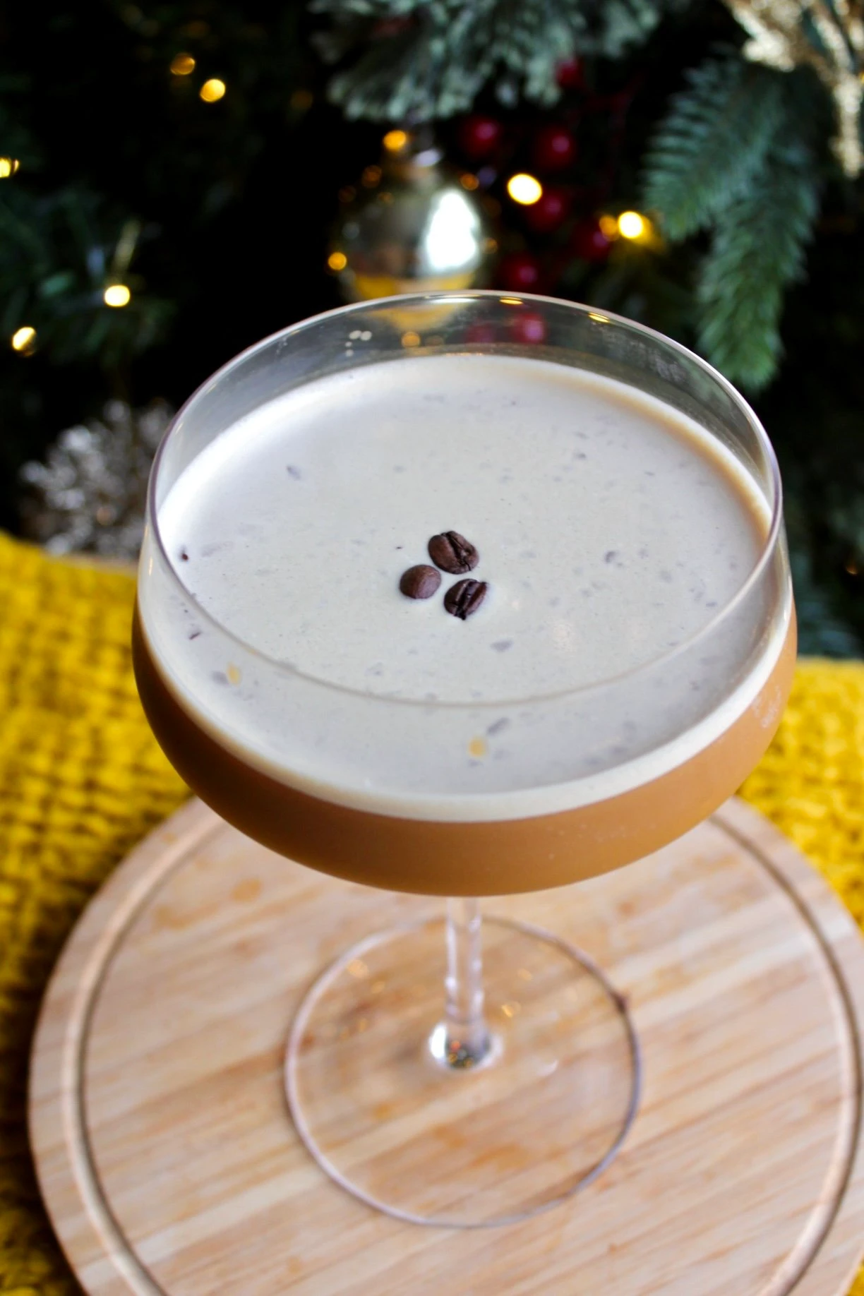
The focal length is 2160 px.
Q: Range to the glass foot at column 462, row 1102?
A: The camera is 46.0 centimeters from the glass foot at column 462, row 1102.
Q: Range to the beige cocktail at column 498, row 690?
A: The camera is 37.7 centimeters from the beige cocktail at column 498, row 690.
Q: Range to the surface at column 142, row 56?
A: The camera is 56.8 centimeters from the surface at column 142, row 56.
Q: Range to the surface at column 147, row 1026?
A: The camera is 46.7 centimeters from the surface at column 147, row 1026.
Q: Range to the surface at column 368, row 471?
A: The camera is 41.9 centimeters from the surface at column 368, row 471.
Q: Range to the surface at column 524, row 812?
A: The camera is 37.2 centimeters from the surface at column 524, row 812.
